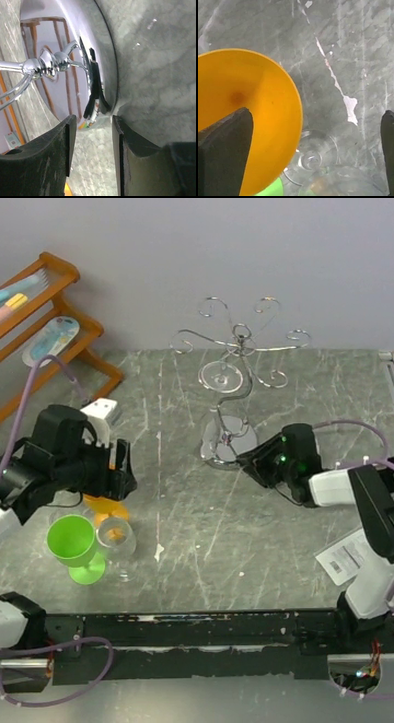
Prompt: How far into the scene is the point at column 326, row 53, counting from the camera?
Response: Approximately 335 millimetres.

Prompt: Estimate depth: the point at column 382, row 72.
Response: Approximately 348 millimetres.

Prompt: How far apart are the point at column 326, row 53 and the point at column 308, row 99 in real space, point to point?
Response: Approximately 57 millimetres.

